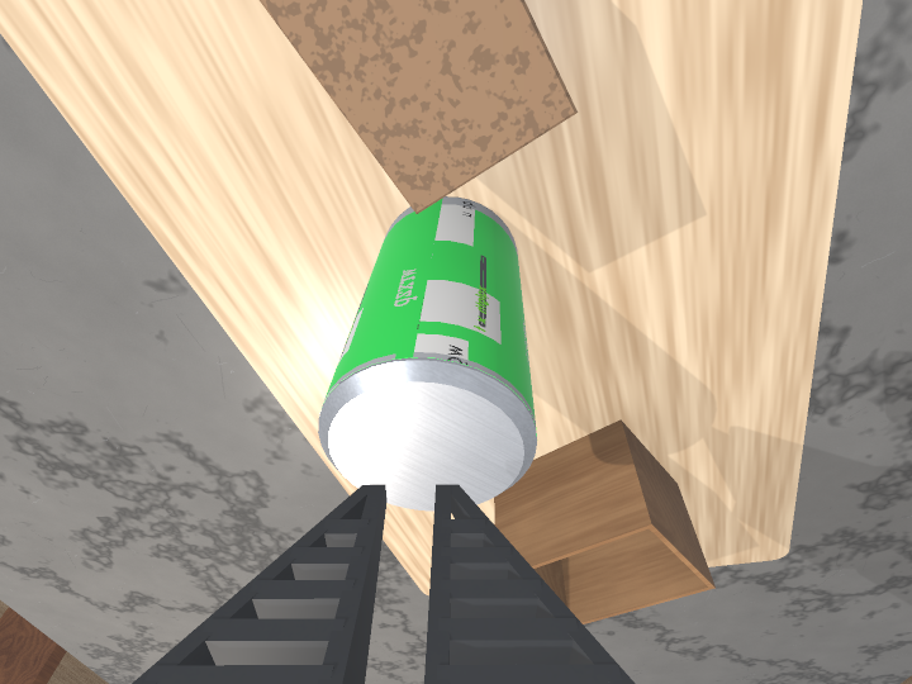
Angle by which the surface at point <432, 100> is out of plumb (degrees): 90 degrees
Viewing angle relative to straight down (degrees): 38 degrees
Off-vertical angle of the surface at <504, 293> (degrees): 0 degrees
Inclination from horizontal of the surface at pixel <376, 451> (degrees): 0 degrees
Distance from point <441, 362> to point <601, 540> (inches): 7.2 in
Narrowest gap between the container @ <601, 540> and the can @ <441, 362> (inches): 4.6 in
